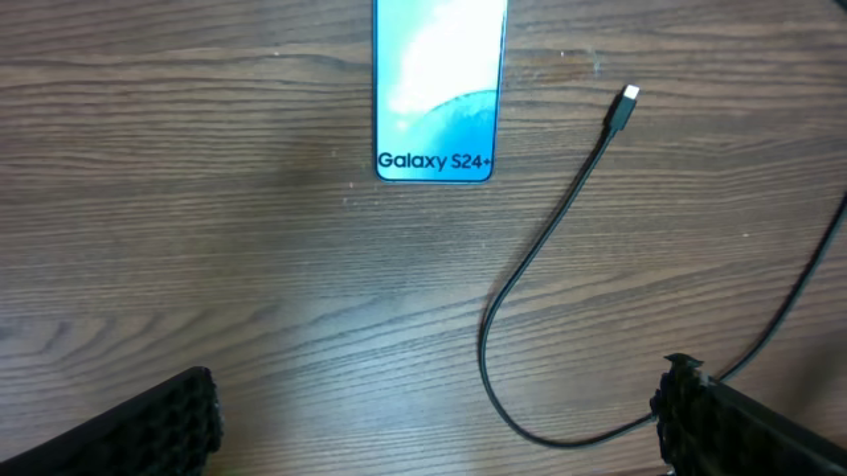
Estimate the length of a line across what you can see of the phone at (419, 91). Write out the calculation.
Physical size ≈ 7.4 cm
Opposite edges: (375, 91), (499, 91)
Size in the image = 499 - 375 = 124 px
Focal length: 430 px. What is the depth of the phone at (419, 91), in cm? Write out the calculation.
Depth = focal length * physical size / size in the image = 430 * 7.4 / 124 = 25.7 cm
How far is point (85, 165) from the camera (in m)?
0.26
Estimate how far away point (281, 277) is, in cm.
29.4
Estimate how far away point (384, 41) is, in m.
0.25
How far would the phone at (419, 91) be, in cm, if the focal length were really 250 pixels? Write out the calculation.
Depth = focal length * physical size / size in the image = 250 * 7.4 / 124 = 14.9 cm
